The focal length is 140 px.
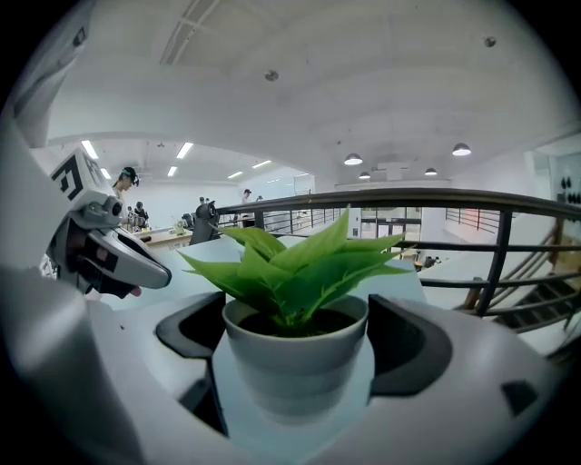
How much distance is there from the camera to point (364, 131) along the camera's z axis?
3.656m

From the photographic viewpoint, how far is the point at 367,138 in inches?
157.95

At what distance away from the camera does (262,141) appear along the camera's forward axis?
9.192ft

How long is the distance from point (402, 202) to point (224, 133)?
2874 mm

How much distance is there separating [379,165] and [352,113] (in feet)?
9.770

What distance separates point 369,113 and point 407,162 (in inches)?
127.58

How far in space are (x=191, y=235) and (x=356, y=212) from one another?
25.076ft

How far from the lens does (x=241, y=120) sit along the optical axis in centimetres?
223.7

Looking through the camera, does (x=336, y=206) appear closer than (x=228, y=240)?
Yes

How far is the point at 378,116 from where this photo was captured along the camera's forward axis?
285.4 centimetres

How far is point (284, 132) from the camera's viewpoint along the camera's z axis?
10.597 ft

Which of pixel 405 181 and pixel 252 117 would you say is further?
pixel 405 181

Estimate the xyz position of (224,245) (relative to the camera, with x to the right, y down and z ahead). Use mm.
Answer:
(-448, 105, 824)

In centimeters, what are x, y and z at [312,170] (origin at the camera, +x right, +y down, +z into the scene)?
(67.5, -216.8, 477.0)

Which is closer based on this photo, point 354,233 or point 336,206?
point 336,206

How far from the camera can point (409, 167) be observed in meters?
4.503

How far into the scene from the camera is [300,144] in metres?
3.887
